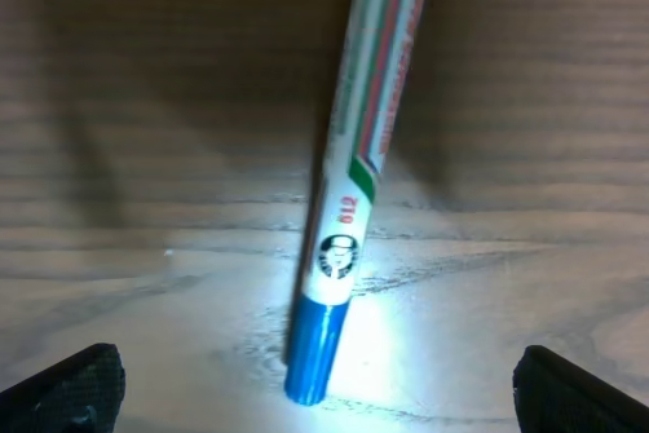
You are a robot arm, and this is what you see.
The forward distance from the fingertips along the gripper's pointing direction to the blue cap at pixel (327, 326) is 0.024 metres.
